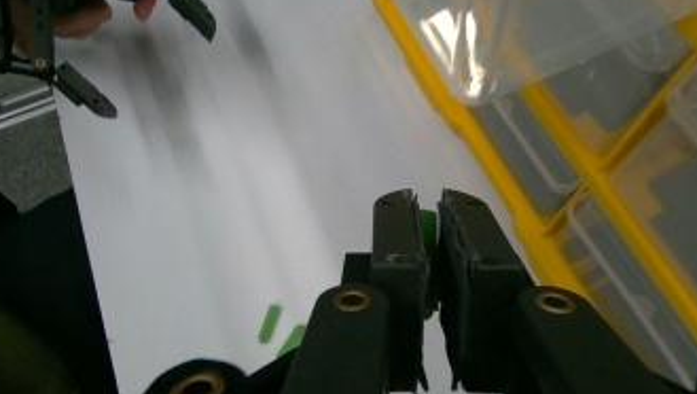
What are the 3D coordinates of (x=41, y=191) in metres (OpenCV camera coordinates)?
(-0.752, -0.013, 1.176)

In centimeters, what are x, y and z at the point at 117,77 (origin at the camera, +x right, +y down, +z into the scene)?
(-20.3, -10.6, 41.8)

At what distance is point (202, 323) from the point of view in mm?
325

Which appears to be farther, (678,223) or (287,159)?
(287,159)

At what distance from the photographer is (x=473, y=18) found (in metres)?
0.091

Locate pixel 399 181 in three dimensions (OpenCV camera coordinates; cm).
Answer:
(3.9, -1.2, 34.6)

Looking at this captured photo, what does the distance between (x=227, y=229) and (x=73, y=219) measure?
0.216 meters

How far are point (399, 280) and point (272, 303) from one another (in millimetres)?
259

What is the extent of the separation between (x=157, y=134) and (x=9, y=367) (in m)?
0.222

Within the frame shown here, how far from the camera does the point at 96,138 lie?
0.396 meters

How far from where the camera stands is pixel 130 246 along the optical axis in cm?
35.5

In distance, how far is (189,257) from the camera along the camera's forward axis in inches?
13.58

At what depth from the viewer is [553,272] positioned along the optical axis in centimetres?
28.4

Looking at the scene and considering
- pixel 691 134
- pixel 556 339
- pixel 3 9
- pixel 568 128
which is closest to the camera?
pixel 556 339

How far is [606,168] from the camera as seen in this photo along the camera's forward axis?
0.657 feet

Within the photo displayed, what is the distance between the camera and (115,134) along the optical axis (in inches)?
15.56

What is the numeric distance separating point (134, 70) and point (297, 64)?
147 mm

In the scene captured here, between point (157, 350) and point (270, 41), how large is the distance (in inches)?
10.47

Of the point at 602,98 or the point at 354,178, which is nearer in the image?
the point at 602,98

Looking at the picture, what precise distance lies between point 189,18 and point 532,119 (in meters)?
0.260

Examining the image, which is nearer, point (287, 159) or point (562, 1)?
point (562, 1)

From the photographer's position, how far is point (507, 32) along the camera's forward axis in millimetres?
92

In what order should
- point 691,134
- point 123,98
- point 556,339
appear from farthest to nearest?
point 123,98
point 691,134
point 556,339
